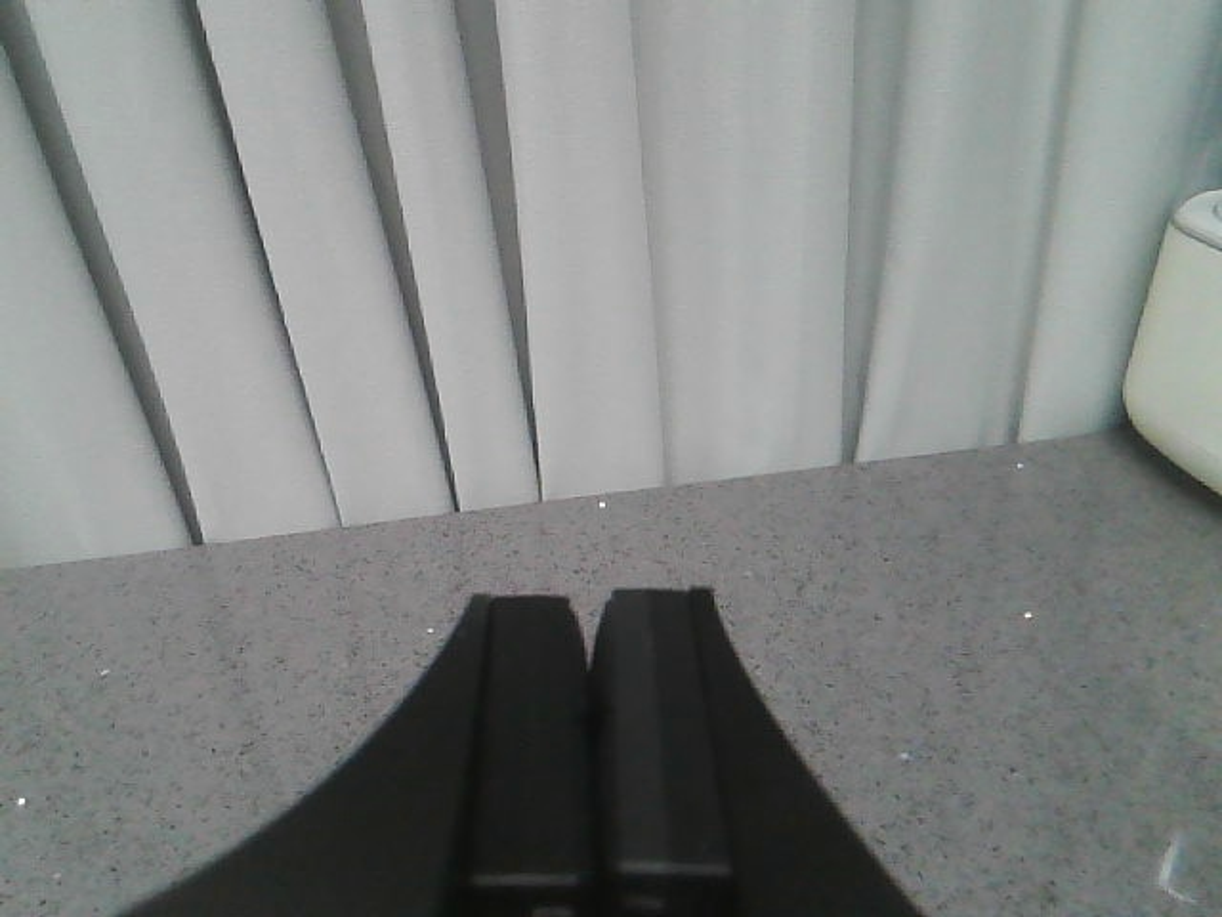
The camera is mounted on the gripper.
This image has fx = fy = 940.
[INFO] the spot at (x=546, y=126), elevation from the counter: 10.3 inches
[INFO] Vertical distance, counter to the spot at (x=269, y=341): 5.8 inches
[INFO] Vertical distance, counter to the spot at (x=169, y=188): 9.7 inches
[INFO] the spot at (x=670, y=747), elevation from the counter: 12.2 inches
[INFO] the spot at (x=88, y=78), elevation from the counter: 12.1 inches
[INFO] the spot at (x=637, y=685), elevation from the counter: 12.2 inches
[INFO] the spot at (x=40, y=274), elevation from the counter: 7.9 inches
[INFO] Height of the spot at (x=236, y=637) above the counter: 0.0 inches
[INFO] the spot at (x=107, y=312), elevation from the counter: 6.6 inches
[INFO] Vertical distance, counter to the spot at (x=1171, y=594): 0.0 inches
